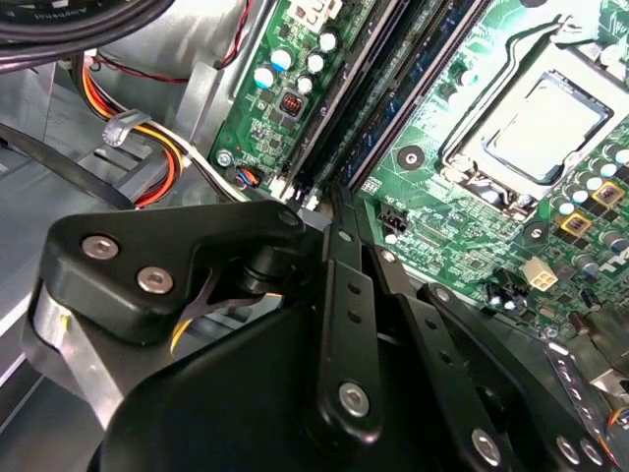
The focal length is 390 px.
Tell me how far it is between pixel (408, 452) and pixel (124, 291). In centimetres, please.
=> 5.6 centimetres
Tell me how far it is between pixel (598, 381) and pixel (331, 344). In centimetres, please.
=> 20.7 centimetres
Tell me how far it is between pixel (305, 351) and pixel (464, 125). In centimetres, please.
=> 13.0 centimetres
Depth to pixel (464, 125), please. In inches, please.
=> 6.5 inches
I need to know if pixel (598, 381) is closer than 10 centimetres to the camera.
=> no
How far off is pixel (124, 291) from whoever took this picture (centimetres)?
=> 6.6 centimetres
